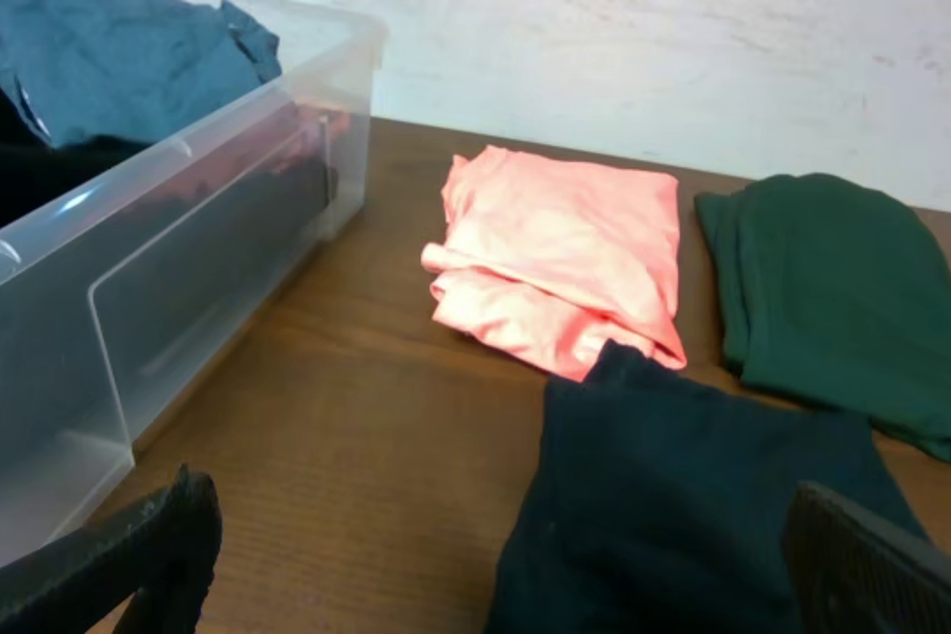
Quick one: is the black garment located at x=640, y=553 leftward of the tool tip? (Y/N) N
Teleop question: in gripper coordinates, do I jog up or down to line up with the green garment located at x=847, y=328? down
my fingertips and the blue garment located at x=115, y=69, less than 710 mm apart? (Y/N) Y
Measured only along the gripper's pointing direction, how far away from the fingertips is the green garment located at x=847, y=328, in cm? 23.5 cm
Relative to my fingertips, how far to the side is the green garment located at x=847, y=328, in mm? right by 206 mm
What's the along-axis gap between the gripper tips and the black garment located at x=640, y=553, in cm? 9.2 cm
